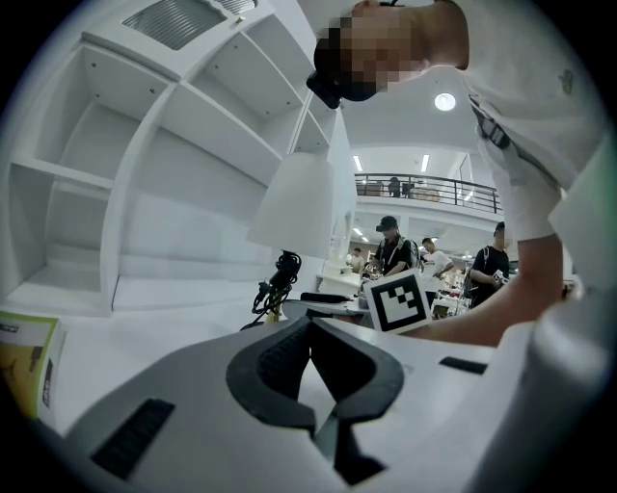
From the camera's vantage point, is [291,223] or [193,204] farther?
[193,204]

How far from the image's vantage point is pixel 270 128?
58.2 centimetres

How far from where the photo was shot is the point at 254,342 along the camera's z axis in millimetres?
64

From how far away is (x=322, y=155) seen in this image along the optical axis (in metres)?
0.780

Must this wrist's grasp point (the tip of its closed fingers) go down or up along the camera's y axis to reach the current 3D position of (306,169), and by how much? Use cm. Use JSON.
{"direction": "up", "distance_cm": 17.6}

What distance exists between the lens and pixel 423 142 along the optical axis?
3091 millimetres

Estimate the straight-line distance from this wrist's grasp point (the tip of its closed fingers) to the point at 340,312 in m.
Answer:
0.083

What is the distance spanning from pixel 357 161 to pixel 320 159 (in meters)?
5.384

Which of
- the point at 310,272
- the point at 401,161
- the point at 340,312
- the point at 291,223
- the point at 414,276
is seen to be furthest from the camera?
the point at 401,161

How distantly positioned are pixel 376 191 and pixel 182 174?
5041 millimetres

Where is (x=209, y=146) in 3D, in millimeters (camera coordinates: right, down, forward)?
(-372, -371, 428)

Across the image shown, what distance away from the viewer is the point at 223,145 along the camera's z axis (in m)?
0.420

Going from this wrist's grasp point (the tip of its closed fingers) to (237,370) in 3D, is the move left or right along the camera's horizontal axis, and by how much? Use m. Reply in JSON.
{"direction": "left", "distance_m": 0.035}

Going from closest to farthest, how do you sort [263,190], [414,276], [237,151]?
[414,276] < [237,151] < [263,190]

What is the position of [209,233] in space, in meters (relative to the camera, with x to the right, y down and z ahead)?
(-0.417, -0.046, 0.549)

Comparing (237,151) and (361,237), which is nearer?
(237,151)

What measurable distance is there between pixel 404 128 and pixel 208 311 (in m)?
5.478

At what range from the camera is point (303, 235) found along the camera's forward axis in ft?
0.691

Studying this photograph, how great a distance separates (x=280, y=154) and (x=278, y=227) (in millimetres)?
447

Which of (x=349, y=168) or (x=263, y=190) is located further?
(x=349, y=168)

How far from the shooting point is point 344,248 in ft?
7.977

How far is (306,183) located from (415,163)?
17.989 feet

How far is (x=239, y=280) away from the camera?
687 millimetres

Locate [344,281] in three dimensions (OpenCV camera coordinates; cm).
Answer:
(36.8, 37.6, 141.3)

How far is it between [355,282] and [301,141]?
4.381 feet

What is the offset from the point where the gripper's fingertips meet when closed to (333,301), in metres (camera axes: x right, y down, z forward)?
(0.033, 0.041, 0.117)

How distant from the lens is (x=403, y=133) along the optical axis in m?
3.204
